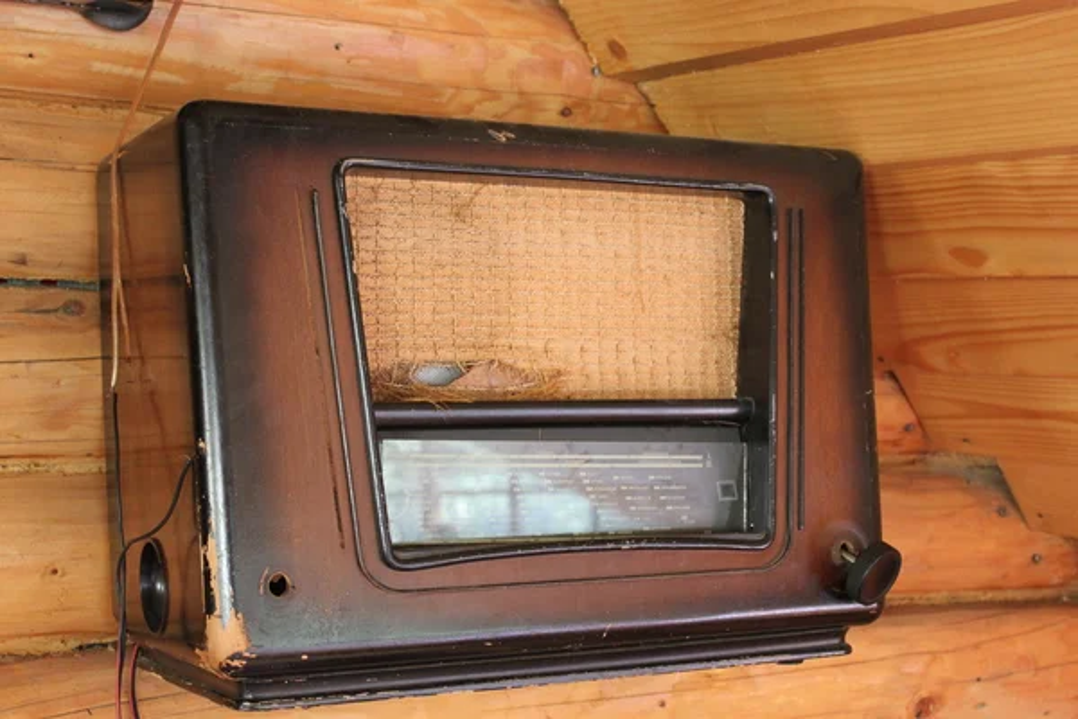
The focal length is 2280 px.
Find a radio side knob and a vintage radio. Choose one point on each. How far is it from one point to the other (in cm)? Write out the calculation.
Radio side knob: pixel (872, 572), depth ≈ 178.2 cm
Vintage radio: pixel (487, 405), depth ≈ 172.1 cm
Gap across the image ≈ 32.7 cm
Depth gap = 178.2 - 172.1 = 6.1 cm
Total distance = √(gap across the image² + depth gap²) = √(32.7² + 6.1²) = 33.3 cm
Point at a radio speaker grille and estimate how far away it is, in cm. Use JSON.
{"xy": [547, 288], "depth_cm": 176.1}
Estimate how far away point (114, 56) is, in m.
1.823
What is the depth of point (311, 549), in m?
1.620
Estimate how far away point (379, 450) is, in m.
1.662
